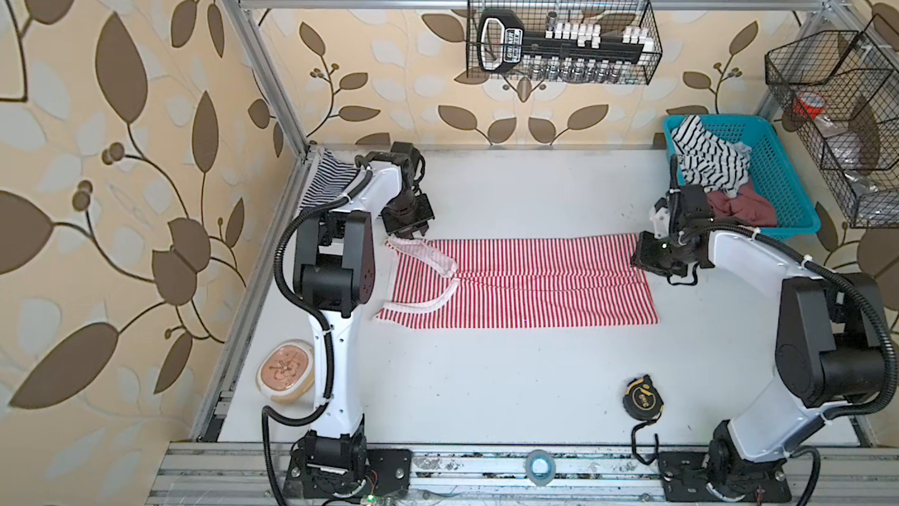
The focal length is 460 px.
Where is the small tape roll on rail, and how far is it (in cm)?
(541, 467), 76.5 cm
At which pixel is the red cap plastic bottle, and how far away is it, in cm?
(838, 137), 71.5 cm
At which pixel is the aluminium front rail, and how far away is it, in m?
(182, 475), 0.768 m
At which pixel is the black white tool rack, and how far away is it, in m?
(560, 50), 0.857 m
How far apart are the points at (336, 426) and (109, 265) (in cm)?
39.7
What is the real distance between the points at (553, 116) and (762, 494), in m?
0.858
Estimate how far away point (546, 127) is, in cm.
121.4
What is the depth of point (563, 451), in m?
0.785
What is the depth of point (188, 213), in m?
0.825
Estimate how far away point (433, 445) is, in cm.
79.5
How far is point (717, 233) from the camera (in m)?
0.667
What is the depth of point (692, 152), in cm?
113.7
